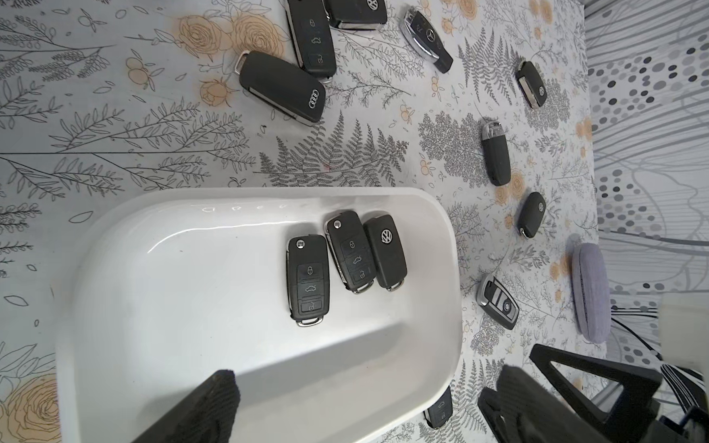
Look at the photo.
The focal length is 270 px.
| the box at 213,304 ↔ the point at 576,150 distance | 626 millimeters. |
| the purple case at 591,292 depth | 441 millimeters. |
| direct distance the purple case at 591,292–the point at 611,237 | 228 millimeters. |
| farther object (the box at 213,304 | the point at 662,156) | The point at 662,156. |
